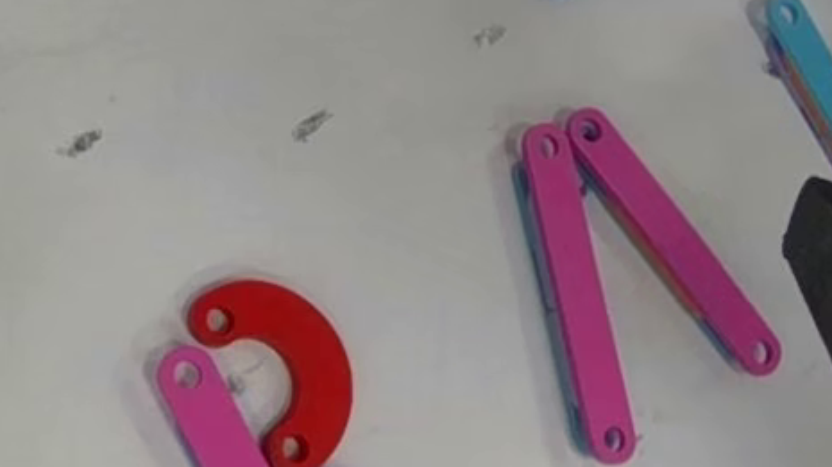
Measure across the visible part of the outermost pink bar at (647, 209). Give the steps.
Physical size ~ 12.9 cm
Edges: (576, 113), (769, 373)
Apparent size = sqrt((769 - 576)**2 + (373 - 113)**2) = 324 px
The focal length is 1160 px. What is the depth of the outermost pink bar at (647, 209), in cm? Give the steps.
Distance from the camera = focal length * physical size / apparent size = 1160 * 12.9 / 324 = 46.2 cm
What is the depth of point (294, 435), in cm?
39.5
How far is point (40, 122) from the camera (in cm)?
39.5
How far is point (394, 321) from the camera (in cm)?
42.2
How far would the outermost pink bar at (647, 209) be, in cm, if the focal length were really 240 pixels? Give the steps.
Distance from the camera = focal length * physical size / apparent size = 240 * 12.9 / 324 = 9.6 cm
